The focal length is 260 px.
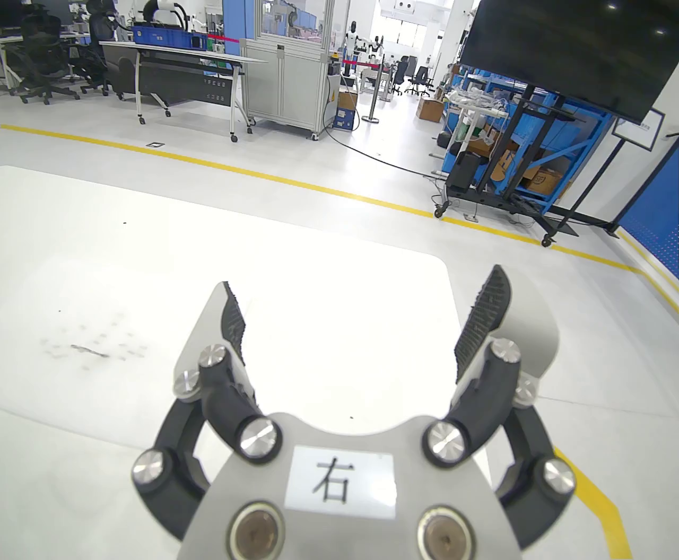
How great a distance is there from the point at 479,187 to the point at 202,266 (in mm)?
2433

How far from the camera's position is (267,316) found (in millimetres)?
332

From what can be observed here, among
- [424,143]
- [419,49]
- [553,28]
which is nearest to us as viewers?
[553,28]

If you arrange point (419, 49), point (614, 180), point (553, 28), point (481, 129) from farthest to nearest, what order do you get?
point (419, 49) → point (481, 129) → point (614, 180) → point (553, 28)

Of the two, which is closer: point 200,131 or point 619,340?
point 619,340

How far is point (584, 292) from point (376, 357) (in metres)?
2.08

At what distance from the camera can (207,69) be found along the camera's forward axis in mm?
2371

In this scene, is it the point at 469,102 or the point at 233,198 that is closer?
the point at 233,198

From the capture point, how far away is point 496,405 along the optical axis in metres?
0.07

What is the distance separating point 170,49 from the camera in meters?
2.08

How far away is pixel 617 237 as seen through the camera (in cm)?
240.3

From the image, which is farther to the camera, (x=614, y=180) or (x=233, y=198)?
(x=614, y=180)

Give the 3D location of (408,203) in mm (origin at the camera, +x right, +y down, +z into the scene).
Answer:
(580, -577, 2205)

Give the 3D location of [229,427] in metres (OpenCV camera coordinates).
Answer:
(-0.029, 0.041, 0.064)

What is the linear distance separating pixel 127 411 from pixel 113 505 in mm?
77

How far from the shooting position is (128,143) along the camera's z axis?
7.176 feet

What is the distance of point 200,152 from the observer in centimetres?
227.2

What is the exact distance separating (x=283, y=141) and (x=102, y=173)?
1.67 metres

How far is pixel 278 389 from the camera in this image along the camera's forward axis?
27.2 centimetres

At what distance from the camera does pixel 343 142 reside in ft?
10.26

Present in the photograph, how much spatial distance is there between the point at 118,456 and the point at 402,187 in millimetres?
2536

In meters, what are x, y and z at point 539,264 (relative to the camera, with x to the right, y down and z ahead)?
(1.429, -0.046, 1.806)

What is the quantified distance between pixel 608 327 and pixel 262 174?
8.778 feet
